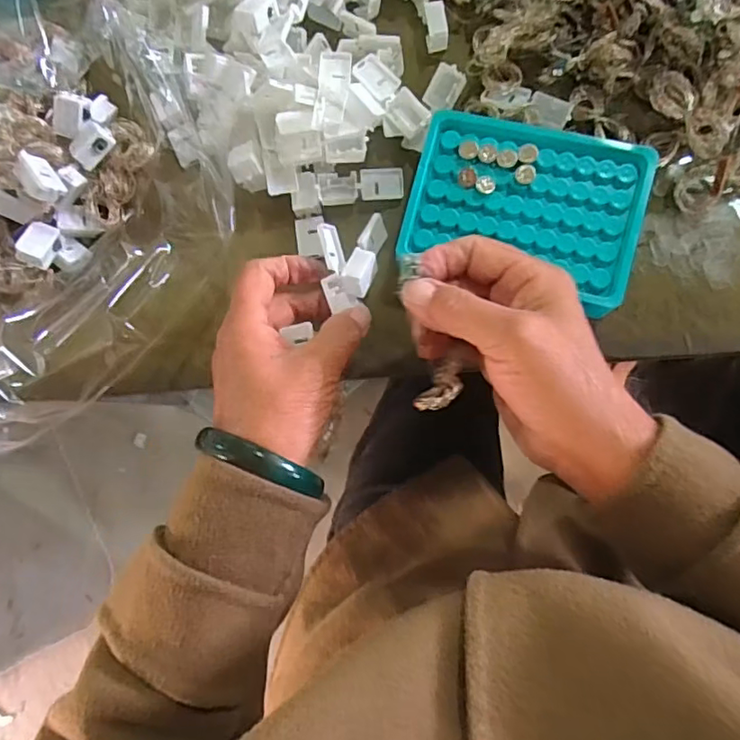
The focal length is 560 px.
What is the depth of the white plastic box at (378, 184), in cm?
36.2
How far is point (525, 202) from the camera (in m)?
0.32
